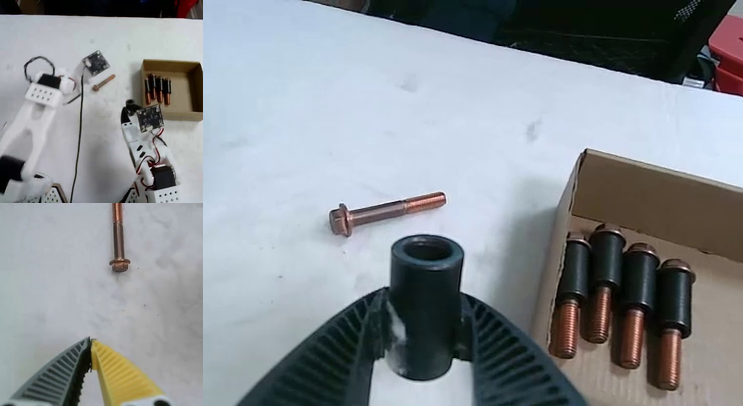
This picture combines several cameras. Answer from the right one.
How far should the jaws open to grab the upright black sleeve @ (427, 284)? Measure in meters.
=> 0.020 meters
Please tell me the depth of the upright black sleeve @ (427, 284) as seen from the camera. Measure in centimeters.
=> 11.6 centimeters
